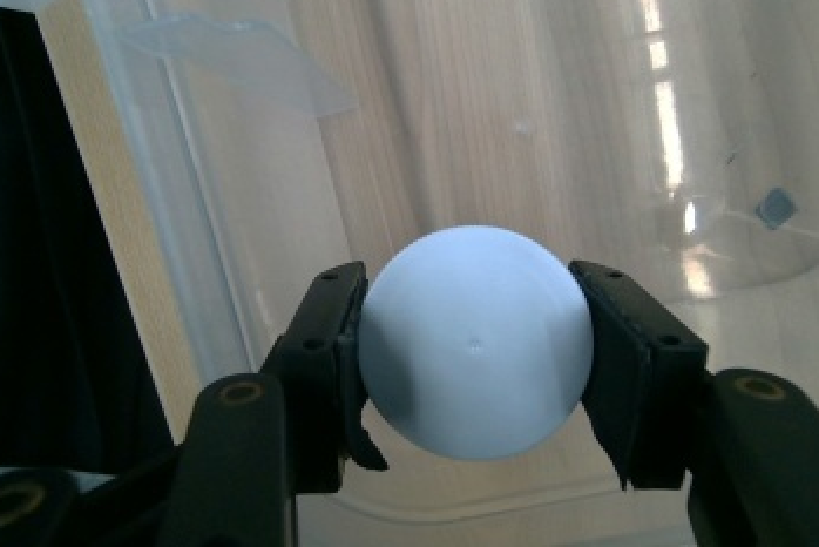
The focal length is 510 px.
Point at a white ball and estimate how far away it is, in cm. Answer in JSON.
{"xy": [475, 325], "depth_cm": 7.8}
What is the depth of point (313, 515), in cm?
20.3
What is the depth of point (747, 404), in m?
0.061
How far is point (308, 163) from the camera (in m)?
0.179
